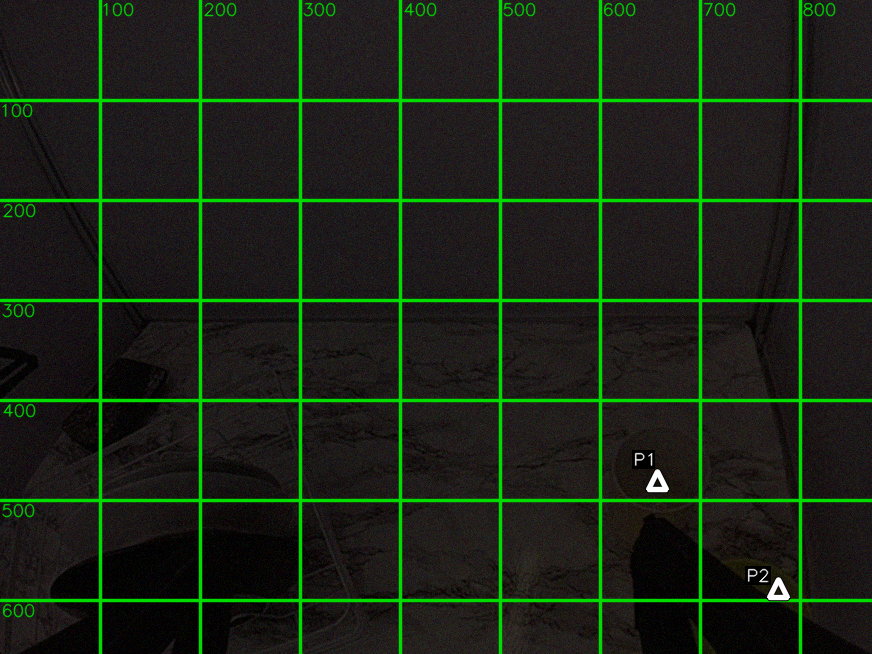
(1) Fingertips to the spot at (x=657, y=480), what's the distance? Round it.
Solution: 36 cm, roughly.
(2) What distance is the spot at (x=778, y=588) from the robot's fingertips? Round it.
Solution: I estimate 31 cm.
